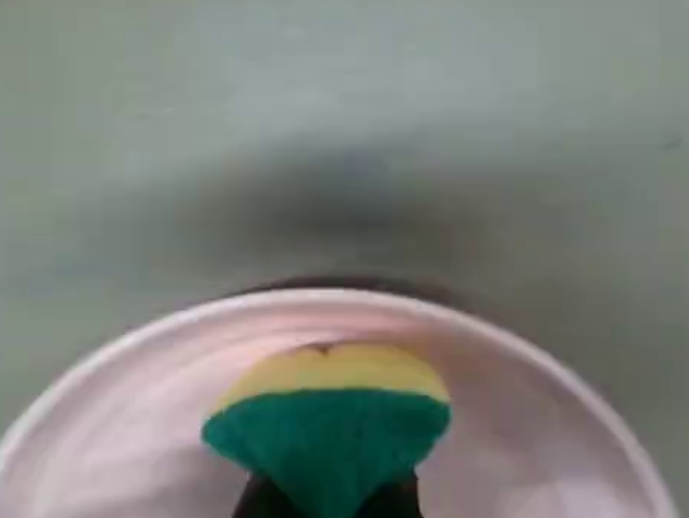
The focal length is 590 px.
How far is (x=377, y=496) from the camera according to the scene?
4.80 inches

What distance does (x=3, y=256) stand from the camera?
0.544ft

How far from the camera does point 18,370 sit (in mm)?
171

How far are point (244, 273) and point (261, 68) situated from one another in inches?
2.12

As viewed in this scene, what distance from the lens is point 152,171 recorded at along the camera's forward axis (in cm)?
16.1

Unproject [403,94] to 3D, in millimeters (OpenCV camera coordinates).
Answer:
(15, -42, 155)

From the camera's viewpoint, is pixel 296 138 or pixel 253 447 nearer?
pixel 253 447

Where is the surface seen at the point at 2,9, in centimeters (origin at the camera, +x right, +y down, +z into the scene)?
(-8.6, -6.2, 15.6)

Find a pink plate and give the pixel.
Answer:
(79,435)

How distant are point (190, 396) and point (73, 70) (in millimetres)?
91

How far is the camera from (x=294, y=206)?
16.0cm

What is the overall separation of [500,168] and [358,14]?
0.176 feet

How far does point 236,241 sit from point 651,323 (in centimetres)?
11.9

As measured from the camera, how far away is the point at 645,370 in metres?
0.16

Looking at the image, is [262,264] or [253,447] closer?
[253,447]

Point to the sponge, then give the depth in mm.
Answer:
(326, 426), 130 mm

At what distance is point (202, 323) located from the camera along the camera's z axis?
0.473ft

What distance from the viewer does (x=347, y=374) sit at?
0.14 m
